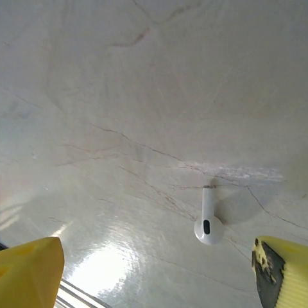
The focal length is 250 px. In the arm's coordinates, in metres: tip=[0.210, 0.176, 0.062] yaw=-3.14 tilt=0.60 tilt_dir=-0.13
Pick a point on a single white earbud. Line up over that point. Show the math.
Single white earbud: at (208, 223)
Spot straight below the gripper: (208, 194)
Gap right in the picture: about 0.004 m
Gap up in the picture: about -0.012 m
Picture right, in the arm's axes = (cos(yaw), sin(yaw)) = (cos(-3.14), sin(-3.14)) = (-1.000, -0.002)
Picture up, in the arm's axes = (-sin(yaw), cos(yaw)) = (0.002, -1.000)
Move = gap right * picture right + gap up * picture up = 0.004 * (-1.000, -0.002) + (-0.012) * (0.002, -1.000) = (-0.004, 0.012) m
Goal = tip + move = (0.210, 0.176) + (-0.004, 0.012) = (0.206, 0.188) m
Length of the move = sqrt((-0.004)^2 + 0.012^2) = 0.013 m
Lined up already (within 0.02 m)? 0.013 < 0.02, so yes
